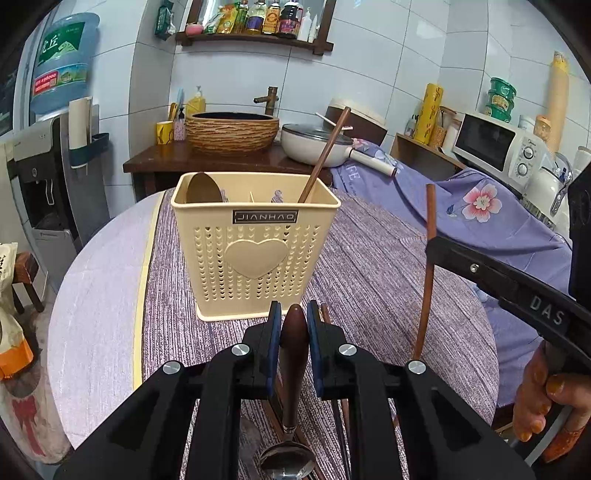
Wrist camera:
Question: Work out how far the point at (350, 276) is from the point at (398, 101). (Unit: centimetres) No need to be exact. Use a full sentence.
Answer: The direct distance between the point at (350, 276) and the point at (398, 101) works out to 121 cm.

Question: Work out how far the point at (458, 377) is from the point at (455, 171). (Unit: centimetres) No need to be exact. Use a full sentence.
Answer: The direct distance between the point at (458, 377) and the point at (455, 171) works out to 92 cm.

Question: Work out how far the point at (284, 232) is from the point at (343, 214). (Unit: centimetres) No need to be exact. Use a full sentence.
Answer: The direct distance between the point at (284, 232) and the point at (343, 214) works out to 37 cm.

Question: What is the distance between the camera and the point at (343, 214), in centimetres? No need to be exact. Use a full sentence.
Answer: Looking through the camera, the point at (343, 214) is about 53 cm away.

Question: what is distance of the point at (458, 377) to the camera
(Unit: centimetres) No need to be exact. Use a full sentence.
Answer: The z-distance from the camera to the point at (458, 377) is 22 cm.

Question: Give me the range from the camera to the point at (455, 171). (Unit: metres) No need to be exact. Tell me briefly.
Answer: The depth of the point at (455, 171) is 0.79 m.

